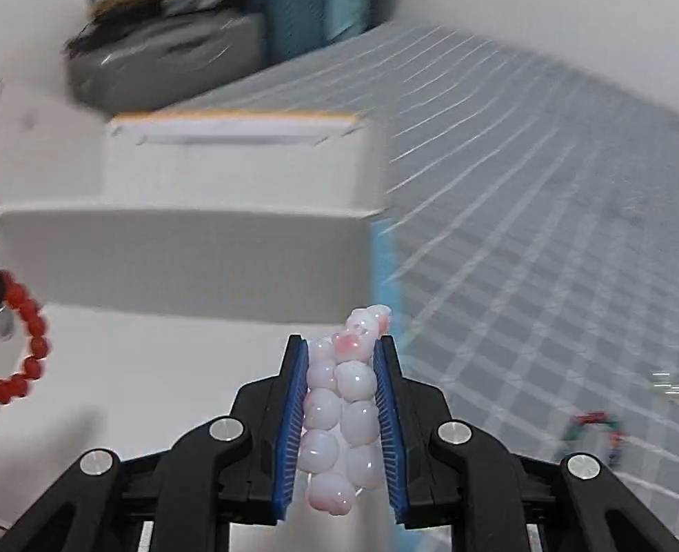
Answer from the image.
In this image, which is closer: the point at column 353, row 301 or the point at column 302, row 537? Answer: point at column 302, row 537
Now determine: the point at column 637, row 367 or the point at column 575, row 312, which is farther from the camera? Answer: point at column 575, row 312
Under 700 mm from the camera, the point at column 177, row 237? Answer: yes
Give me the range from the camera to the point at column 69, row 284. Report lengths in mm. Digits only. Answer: 341
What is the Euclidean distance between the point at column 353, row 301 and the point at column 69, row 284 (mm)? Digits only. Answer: 264
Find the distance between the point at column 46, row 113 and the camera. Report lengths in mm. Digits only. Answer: 344
